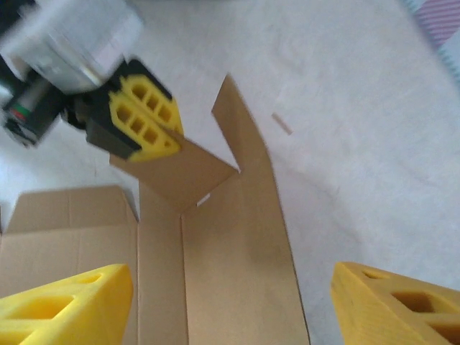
fingertip approach offset of the box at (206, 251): 138 mm
the box L/R of the jaws: Left
